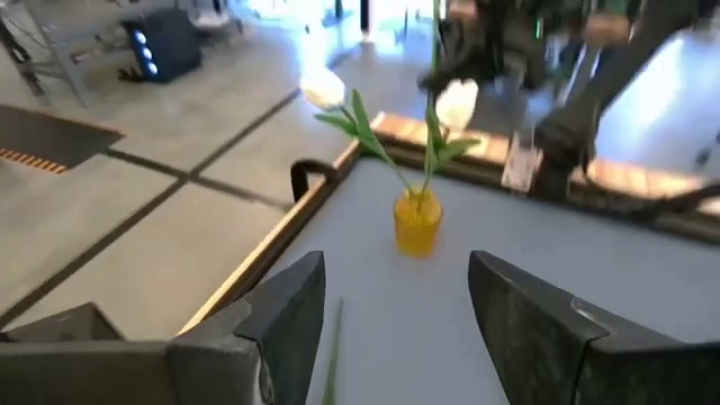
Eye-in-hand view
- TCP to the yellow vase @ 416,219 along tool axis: 38.7 centimetres
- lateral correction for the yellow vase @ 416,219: right
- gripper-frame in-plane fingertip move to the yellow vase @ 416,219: 6.4 centimetres to the right; 14.1 centimetres down
